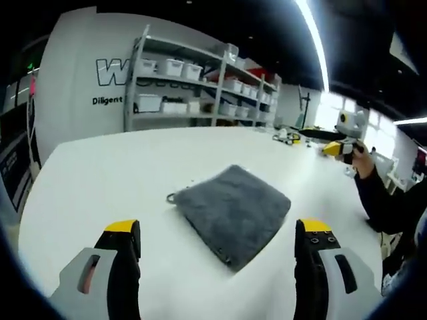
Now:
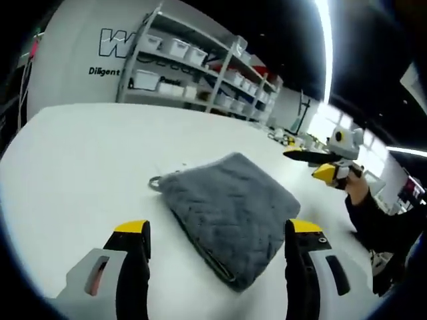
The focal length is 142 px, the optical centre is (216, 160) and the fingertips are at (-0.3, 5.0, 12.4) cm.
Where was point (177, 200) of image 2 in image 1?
[187, 209]
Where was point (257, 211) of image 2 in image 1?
[249, 209]
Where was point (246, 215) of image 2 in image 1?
[240, 213]
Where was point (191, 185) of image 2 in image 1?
[196, 197]
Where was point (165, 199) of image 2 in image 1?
[179, 209]
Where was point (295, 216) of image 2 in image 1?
[285, 210]
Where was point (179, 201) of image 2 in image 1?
[188, 210]
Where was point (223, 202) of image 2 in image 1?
[222, 206]
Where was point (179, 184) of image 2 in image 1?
[187, 197]
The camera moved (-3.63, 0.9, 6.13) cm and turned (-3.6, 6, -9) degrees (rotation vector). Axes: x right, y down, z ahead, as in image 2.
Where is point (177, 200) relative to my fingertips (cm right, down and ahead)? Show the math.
Match in image 1: (187, 209)
Lens distortion: small
With the camera's turn undone = (187, 209) rotated by (3.6, -6, 9) degrees = (165, 194)
Parallax in x = 165 - 177 = -12 px
Pixels from centre = 165 - 216 = -51 px
Depth = (focal length * move right - pixels from centre * move ahead) / parallax = (142 * (-3.63) - (-51) * 6.13) / (-12) = (-515.46 - (-312.63)) / (-12) = -202.83 / (-12) = 16.9 cm
Right of the camera: about -4.9 cm
Down from the camera: about 5.0 cm
From the fingertips = (right, down, depth) - fingertips = (-4.9, 5.0, 16.9) - (-0.3, 5.0, 12.4) = (-4.6, 0.0, 4.5) cm
Between the fingers? no
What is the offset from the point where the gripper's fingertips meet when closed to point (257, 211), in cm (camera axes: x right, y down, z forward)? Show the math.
Match in image 1: (249, 209)
Lens distortion: small
With the camera's turn undone = (249, 209) rotated by (3.6, -6, 9) degrees = (226, 202)
Parallax in x = 226 - 257 = -31 px
Pixels from centre = 226 - 216 = 10 px
Depth = (focal length * move right - pixels from centre * move ahead) / parallax = (142 * (-3.63) - 10 * 6.13) / (-31) = (-515.46 - 61.3) / (-31) = -576.76 / (-31) = 18.6 cm
Right of the camera: about 5.9 cm
Down from the camera: about 7.3 cm
From the fingertips = (right, down, depth) - fingertips = (5.9, 7.3, 18.6) - (-0.3, 5.0, 12.4) = (6.2, 2.3, 6.2) cm
Between the fingers? no
